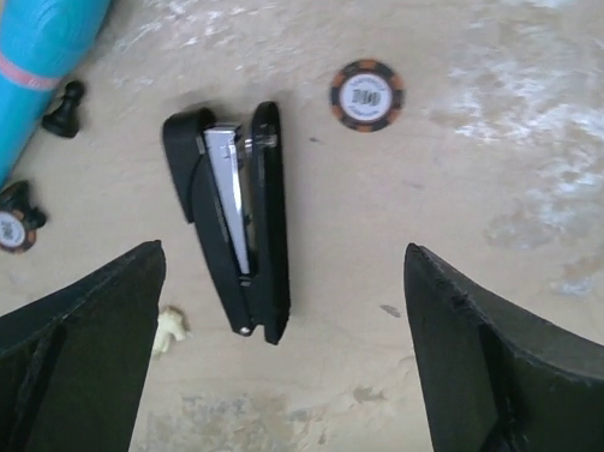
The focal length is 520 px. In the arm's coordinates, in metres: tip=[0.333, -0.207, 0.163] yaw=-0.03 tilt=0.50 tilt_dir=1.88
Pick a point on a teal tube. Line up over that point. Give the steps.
Teal tube: pixel (23, 92)
Going straight down, the gripper lands at: (342, 115)
Error right in the picture ~ -0.170 m
Error up in the picture ~ 0.012 m
Picture right, in the arm's axes = (cos(yaw), sin(yaw)) = (cos(-0.03), sin(-0.03)) = (1.000, -0.030)
Picture up, in the arm's axes = (-sin(yaw), cos(yaw)) = (0.030, 1.000)
Move = error right * picture right + error up * picture up = -0.170 * (1.000, -0.030) + 0.012 * (0.030, 1.000) = (-0.170, 0.017) m
New position = tip + move = (0.333, -0.207) + (-0.170, 0.017) = (0.163, -0.190) m
Distance to move = sqrt((-0.170)**2 + 0.017**2) = 0.171 m
Lined up before moving (within 0.02 m)? 0.171 >= 0.02, so no
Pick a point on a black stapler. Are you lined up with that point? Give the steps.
Black stapler: pixel (245, 224)
Going straight down, the gripper lands at: (342, 115)
Error right in the picture ~ -0.052 m
Error up in the picture ~ -0.064 m
Picture right, in the arm's axes = (cos(yaw), sin(yaw)) = (cos(-0.03), sin(-0.03)) = (1.000, -0.030)
Picture up, in the arm's axes = (-sin(yaw), cos(yaw)) = (0.030, 1.000)
Move = error right * picture right + error up * picture up = -0.052 * (1.000, -0.030) + (-0.064) * (0.030, 1.000) = (-0.054, -0.062) m
New position = tip + move = (0.333, -0.207) + (-0.054, -0.062) = (0.279, -0.269) m
Distance to move = sqrt((-0.054)**2 + (-0.062)**2) = 0.082 m
Lined up (within 0.02 m)? 0.082 >= 0.02, so no
